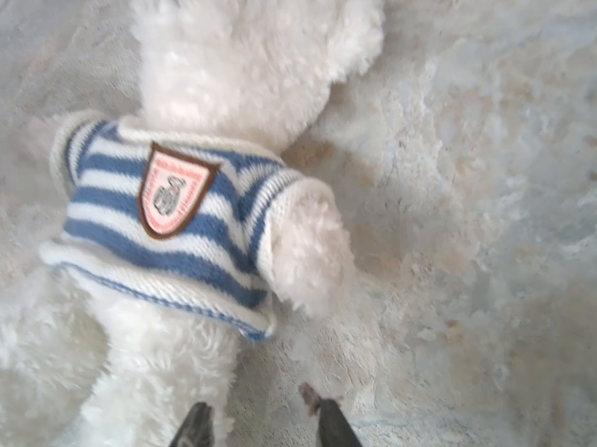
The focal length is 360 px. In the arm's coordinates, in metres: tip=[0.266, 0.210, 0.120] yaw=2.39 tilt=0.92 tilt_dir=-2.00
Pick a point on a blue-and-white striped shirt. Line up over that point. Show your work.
Blue-and-white striped shirt: at (161, 228)
Where the gripper would land: (332, 399)
Offset right in the image ≈ -0.048 m
Offset up in the image ≈ 0.065 m
Image right, in the arm's axes = (cos(yaw), sin(yaw)) = (cos(2.39), sin(2.39)) = (-0.731, 0.683)
Image up, in the arm's axes = (-sin(yaw), cos(yaw)) = (-0.683, -0.731)
Move = offset right · image right + offset up · image up = -0.048 · (-0.731, 0.683) + 0.065 · (-0.683, -0.731) = (-0.009, -0.080) m
Target = tip + move = (0.266, 0.210) + (-0.009, -0.080) = (0.257, 0.130) m
Length of the move = √((-0.009)² + (-0.080)²) = 0.081 m
Lined up before moving (within 0.02 m)? 0.081 ≥ 0.02, so no
